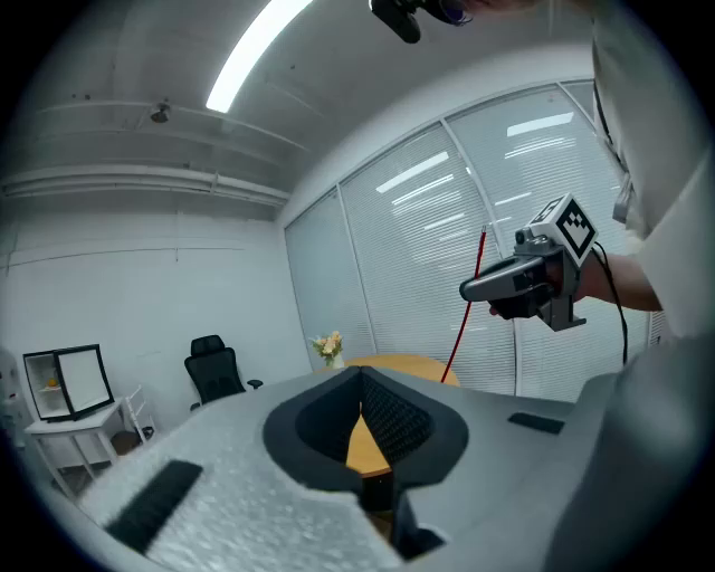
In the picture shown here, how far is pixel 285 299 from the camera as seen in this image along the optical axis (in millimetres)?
2275

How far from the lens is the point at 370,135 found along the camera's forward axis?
133.1cm

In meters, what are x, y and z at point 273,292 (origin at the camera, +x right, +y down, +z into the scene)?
(-1.192, 0.100, 2.202)

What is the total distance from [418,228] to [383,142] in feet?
2.997

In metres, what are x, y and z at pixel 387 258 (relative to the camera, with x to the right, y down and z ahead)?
(0.234, -0.217, 1.362)

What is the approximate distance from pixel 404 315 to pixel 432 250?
54.3 centimetres

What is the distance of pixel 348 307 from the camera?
165.3 cm

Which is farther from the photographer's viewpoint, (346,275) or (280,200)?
(280,200)

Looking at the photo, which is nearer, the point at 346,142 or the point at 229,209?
the point at 346,142

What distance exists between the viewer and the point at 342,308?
1699 mm

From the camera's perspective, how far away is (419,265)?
1.206 meters

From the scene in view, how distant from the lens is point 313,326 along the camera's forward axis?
6.637 ft

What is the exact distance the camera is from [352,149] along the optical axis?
1469mm

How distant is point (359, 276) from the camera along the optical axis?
1.526m

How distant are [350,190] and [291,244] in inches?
44.51

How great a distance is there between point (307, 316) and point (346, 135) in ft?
7.195

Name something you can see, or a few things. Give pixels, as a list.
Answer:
- stick [465,321]

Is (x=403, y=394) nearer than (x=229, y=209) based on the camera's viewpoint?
Yes
